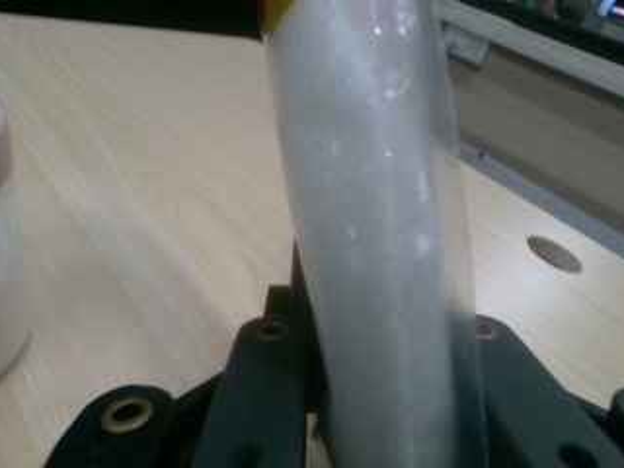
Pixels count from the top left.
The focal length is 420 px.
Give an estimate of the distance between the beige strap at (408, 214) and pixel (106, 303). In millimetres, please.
No beige strap in this image
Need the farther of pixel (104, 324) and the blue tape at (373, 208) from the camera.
Not in the image
Point to the bag, then give the depth in millimetres.
(377, 225), 61 millimeters
